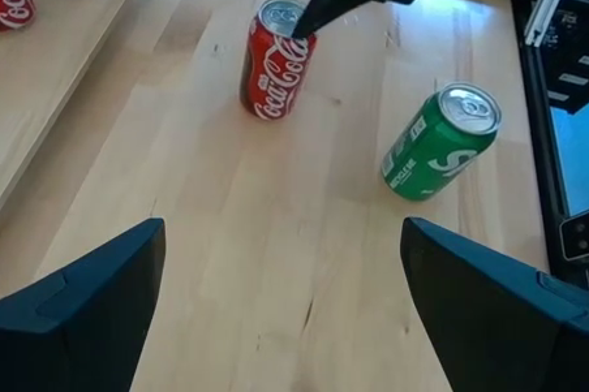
Left/right direction to push the red cola can at [278, 55] to the green can at [448, 133]: right.
Toward the red cola can at [278, 55], the green can at [448, 133] must move in the image in this vertical direction: up.
